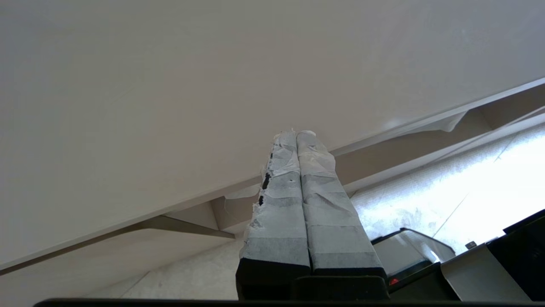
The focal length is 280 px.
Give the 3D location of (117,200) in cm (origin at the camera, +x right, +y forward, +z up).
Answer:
(-11.6, 20.5, -3.2)

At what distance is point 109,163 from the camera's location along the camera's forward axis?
209mm

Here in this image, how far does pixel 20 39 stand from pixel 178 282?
77.7 centimetres

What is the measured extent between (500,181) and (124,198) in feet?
3.880

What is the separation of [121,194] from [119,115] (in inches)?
2.51

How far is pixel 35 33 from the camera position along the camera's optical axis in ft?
0.848

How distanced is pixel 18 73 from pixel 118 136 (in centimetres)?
12.2

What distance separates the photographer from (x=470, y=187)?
3.121 feet

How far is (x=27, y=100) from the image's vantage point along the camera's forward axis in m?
0.230

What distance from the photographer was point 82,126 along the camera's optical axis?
21.9 cm

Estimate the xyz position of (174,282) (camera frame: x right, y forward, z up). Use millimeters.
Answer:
(-305, 850, -387)

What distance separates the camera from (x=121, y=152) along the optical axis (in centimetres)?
21.1

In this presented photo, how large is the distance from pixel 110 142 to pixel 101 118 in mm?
24

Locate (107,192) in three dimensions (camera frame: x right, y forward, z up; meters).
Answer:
(-0.124, 0.206, -0.026)

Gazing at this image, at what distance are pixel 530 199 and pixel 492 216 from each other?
16.7cm

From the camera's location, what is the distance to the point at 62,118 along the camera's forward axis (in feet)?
0.729

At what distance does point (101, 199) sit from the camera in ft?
0.673

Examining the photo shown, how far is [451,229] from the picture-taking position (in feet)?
2.959
